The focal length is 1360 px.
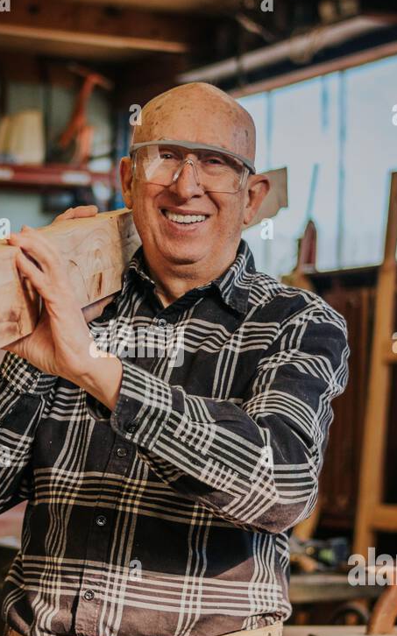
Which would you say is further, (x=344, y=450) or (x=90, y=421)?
(x=344, y=450)

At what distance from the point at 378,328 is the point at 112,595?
3.94 m

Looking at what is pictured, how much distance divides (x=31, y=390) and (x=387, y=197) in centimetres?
454

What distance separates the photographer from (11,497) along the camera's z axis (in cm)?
194

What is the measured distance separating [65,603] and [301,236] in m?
4.69

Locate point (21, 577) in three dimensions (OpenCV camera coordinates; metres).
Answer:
(-0.25, 0.37, 1.89)

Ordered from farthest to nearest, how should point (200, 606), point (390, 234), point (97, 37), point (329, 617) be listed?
1. point (97, 37)
2. point (390, 234)
3. point (329, 617)
4. point (200, 606)

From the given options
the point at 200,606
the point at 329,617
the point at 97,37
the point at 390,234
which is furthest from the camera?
the point at 97,37

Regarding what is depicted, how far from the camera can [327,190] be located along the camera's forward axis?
699 centimetres

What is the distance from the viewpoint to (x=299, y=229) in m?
6.83

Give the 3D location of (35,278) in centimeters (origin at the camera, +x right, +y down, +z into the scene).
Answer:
(-19, -5, 158)

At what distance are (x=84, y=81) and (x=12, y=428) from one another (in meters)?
7.27

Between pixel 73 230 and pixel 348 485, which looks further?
pixel 348 485

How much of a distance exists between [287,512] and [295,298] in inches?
14.1

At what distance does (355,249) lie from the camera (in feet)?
22.7

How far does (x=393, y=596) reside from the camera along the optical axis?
2678mm

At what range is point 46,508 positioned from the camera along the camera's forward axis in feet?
6.10

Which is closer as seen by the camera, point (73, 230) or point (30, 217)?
point (73, 230)

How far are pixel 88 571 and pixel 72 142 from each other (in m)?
6.91

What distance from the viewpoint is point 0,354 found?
682cm

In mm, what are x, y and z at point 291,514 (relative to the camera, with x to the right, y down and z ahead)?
(114, 242, 1668)

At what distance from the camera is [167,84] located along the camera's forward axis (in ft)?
27.2

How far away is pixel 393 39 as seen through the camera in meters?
6.78
